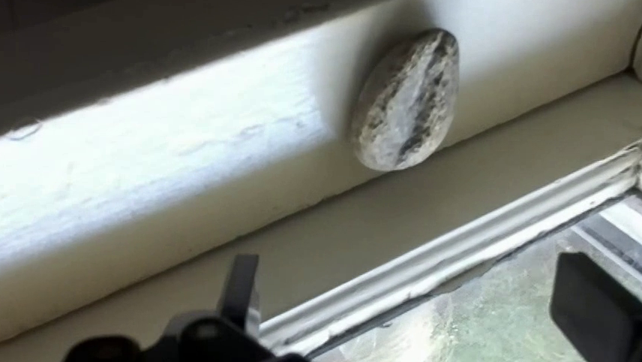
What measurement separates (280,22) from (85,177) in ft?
0.29

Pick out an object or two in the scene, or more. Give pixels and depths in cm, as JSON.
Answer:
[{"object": "mottled stone", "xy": [407, 101], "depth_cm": 20.5}, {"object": "windowsill", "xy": [72, 194], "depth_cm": 19.2}]

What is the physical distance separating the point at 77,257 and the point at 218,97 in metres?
0.08

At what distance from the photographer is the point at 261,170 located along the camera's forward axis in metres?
0.23

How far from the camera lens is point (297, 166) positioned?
23.2cm

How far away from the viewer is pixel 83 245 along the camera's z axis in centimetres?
20.6

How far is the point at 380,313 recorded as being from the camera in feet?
0.76

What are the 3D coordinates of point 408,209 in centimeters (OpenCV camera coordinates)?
(3.9, 1.3, 24.4)

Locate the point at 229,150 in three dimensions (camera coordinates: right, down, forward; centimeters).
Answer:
(-3.6, -1.2, 21.2)

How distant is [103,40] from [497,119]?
0.629 feet

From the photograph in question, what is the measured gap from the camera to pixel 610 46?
0.28 m

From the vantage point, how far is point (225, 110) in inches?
7.92

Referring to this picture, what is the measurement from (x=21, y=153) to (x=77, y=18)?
0.475 feet

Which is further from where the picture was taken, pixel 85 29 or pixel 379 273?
pixel 85 29

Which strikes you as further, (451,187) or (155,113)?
(451,187)

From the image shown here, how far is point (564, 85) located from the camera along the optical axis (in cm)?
28.2

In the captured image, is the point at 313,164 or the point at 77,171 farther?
the point at 313,164

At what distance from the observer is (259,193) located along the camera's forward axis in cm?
23.2
